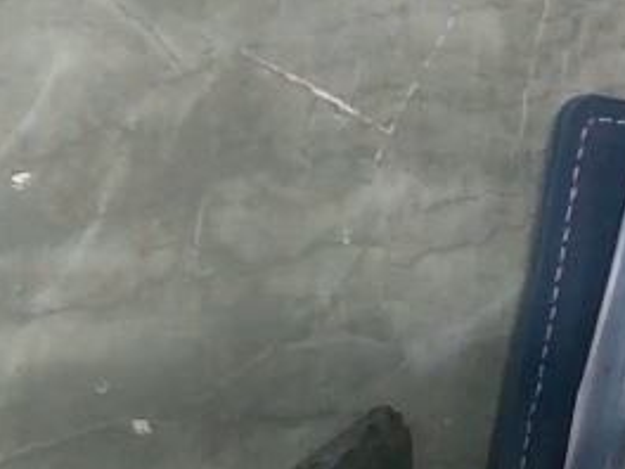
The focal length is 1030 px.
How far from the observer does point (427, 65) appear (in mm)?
142

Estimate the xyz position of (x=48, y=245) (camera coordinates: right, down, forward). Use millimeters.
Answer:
(-32, 2, 140)

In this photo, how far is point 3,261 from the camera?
0.140 meters

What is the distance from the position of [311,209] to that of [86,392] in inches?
1.50

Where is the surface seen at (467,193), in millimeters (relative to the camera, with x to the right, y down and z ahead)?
(22, -6, 147)

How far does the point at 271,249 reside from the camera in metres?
0.144

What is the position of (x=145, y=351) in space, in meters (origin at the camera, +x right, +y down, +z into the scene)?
(-0.021, 0.016, 0.145)

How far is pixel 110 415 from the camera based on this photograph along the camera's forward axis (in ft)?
0.478

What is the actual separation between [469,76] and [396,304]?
0.034m

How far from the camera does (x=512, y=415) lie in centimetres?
14.9

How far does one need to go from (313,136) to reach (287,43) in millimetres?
12

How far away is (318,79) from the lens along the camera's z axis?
0.462ft

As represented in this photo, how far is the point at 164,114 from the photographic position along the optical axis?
0.456 ft

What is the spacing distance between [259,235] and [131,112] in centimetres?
2.2

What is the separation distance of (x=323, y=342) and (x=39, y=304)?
3.7 cm

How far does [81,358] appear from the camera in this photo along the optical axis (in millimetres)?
144

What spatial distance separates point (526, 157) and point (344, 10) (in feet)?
0.107

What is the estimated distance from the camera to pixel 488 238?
14.9cm
